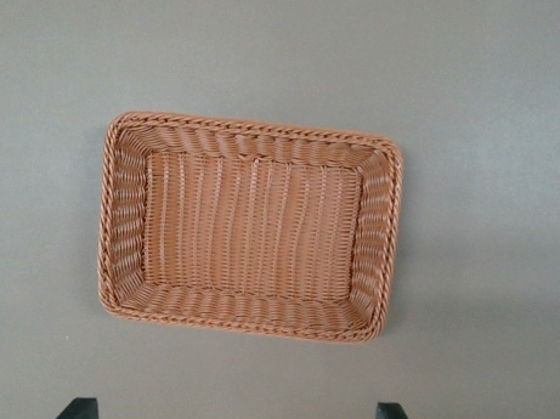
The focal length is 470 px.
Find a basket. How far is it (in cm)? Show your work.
Pixel: (243, 226)
Edges: (101, 211), (395, 242)
Span in the image = √((395 − 101)² + (242 − 211)²) = 296 px
Actual span ≈ 34.6 cm
Distance = focal length × actual span ÷ span in the image = 470 × 34.6 ÷ 296 = 54.9 cm
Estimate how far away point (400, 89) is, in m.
0.585
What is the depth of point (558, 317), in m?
0.609
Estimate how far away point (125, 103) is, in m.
0.596
